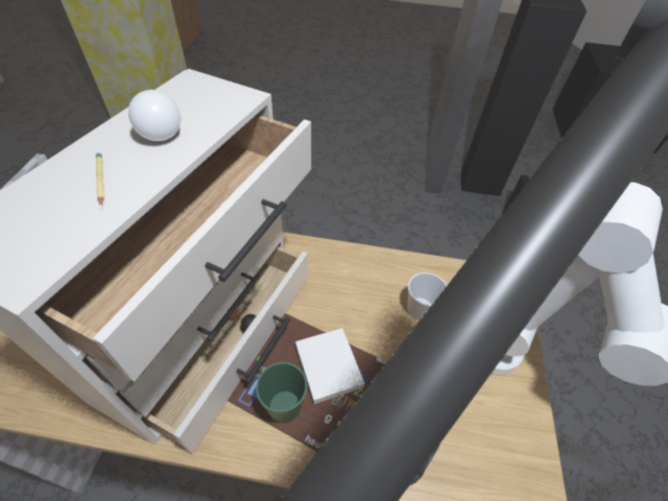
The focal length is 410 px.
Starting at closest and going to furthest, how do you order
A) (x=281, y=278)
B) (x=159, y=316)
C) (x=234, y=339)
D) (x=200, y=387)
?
(x=159, y=316) < (x=200, y=387) < (x=234, y=339) < (x=281, y=278)

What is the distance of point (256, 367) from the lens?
2.594ft

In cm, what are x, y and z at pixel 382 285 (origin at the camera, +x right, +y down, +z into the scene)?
(11.8, 8.5, 100.7)

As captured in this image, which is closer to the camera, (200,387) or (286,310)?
(200,387)

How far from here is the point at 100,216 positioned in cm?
49.2

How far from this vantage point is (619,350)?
58.7 cm

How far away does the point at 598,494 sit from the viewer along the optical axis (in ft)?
4.895

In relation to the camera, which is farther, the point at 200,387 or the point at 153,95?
the point at 200,387

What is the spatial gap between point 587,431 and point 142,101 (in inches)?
74.42

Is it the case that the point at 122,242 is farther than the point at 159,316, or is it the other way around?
the point at 122,242

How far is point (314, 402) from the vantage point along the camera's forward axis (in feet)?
2.653

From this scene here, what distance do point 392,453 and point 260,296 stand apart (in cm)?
79.0

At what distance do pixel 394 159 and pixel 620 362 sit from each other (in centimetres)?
221.3

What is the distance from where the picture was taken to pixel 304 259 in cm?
91.7

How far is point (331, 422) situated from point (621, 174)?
0.702 meters

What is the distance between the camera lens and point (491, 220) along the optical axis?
2.357 meters

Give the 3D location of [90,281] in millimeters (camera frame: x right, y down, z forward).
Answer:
(-332, 42, 563)

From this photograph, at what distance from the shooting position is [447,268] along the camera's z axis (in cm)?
104.8

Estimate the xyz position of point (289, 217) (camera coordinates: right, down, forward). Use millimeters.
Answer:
(-248, -184, 2310)

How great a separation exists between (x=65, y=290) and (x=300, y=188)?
196.7 centimetres

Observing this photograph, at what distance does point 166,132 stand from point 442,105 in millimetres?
2057

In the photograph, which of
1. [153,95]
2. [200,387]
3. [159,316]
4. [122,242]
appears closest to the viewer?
[159,316]

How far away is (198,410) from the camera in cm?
69.8
